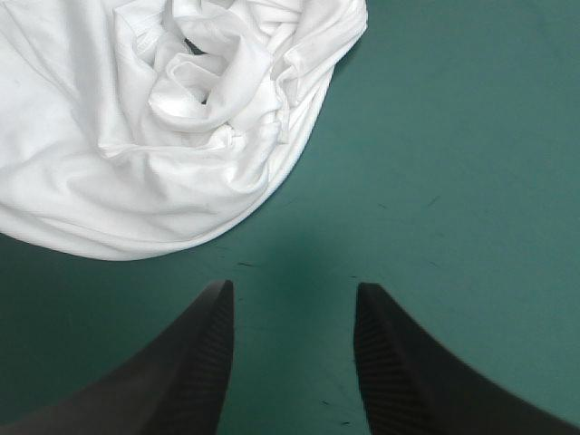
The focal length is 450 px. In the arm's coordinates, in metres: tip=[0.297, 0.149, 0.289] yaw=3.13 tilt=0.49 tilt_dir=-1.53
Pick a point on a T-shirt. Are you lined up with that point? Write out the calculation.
T-shirt: pixel (163, 126)
Spot straight below the gripper: (296, 274)
Gap right in the image: about -0.090 m
Gap up in the image: about 0.097 m
Image right, in the arm's axes = (cos(yaw), sin(yaw)) = (cos(3.13), sin(3.13)) = (-1.000, 0.012)
Image up, in the arm's axes = (-sin(yaw), cos(yaw)) = (-0.012, -1.000)
Move = gap right * image right + gap up * image up = -0.090 * (-1.000, 0.012) + 0.097 * (-0.012, -1.000) = (0.089, -0.098) m
New position = tip + move = (0.297, 0.149) + (0.089, -0.098) = (0.386, 0.051) m
Length of the move = sqrt(0.089^2 + (-0.098)^2) = 0.132 m
Lined up (within 0.02 m)? 0.132 >= 0.02, so no
